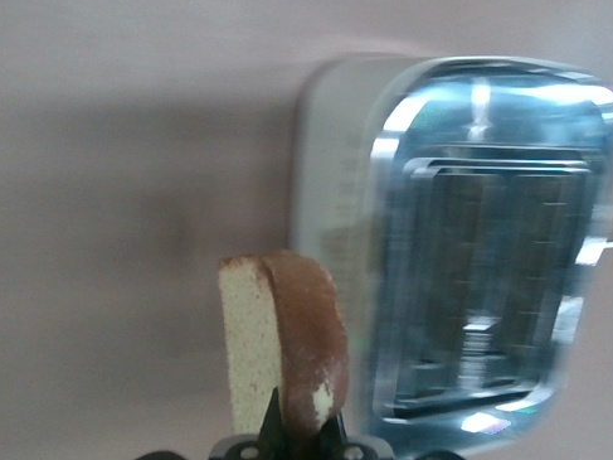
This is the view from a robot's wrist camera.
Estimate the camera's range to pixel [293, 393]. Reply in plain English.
Roughly 5.1 in from the viewpoint.

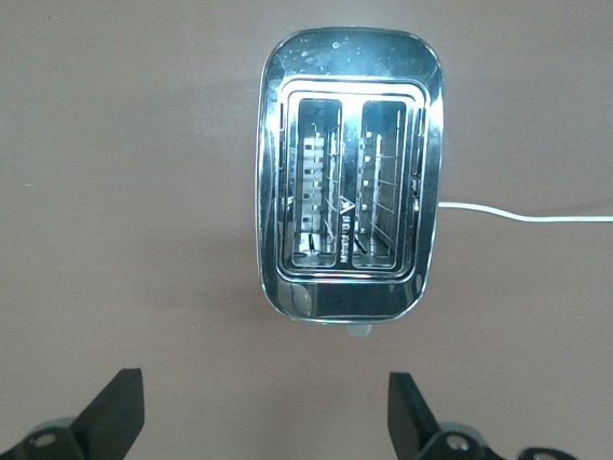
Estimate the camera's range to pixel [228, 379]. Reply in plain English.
Roughly 22.7 in from the viewpoint.

